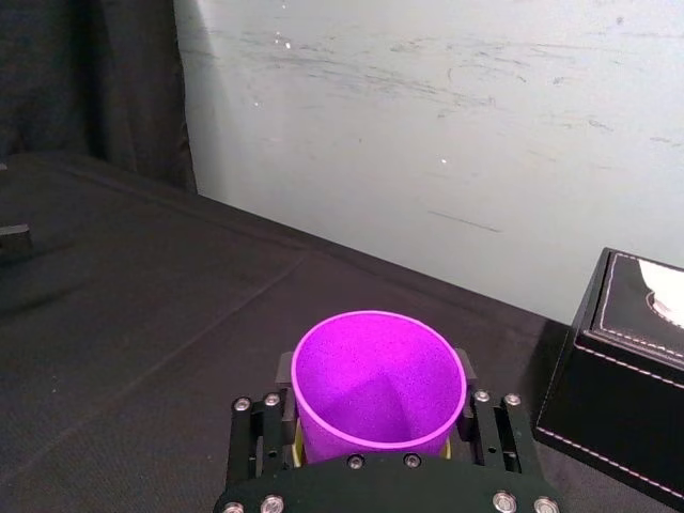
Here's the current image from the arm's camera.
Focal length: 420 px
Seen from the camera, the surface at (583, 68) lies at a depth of 51.0 centimeters.
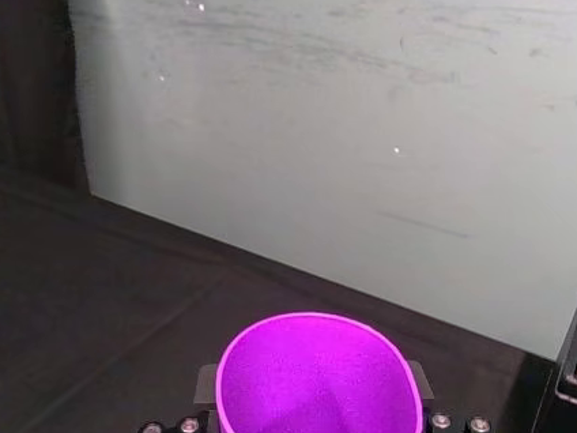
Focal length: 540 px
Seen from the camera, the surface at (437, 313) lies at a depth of 73.3 centimeters.
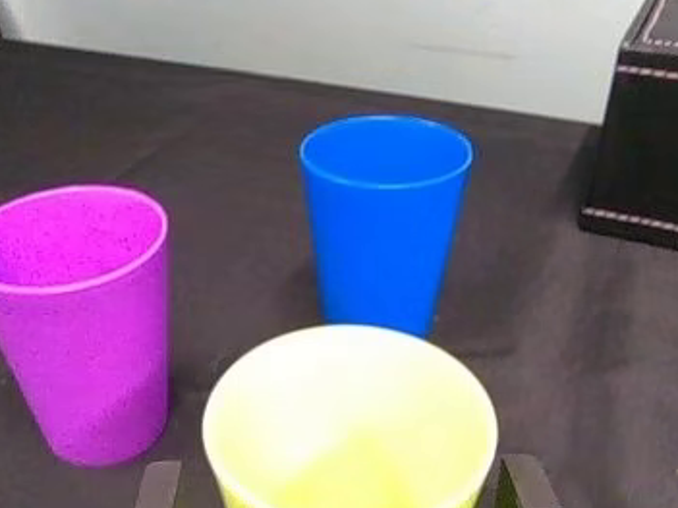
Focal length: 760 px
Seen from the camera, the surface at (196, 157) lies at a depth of 47.2 centimeters.
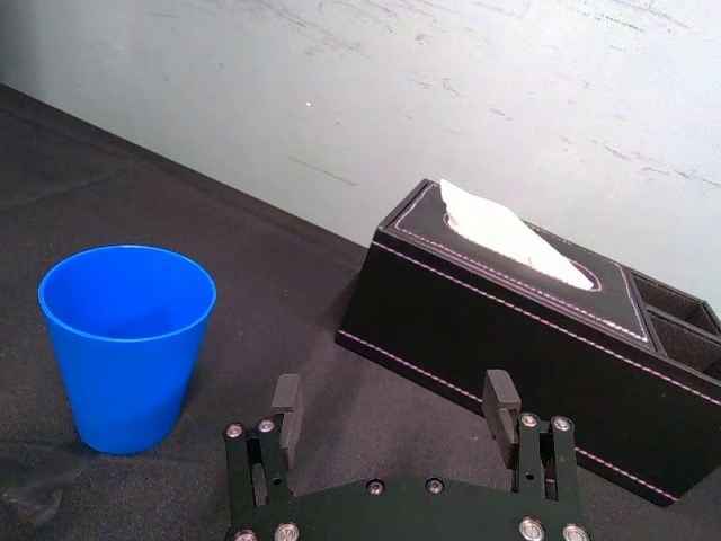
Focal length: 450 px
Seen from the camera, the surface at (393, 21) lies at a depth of 57.6 centimeters.
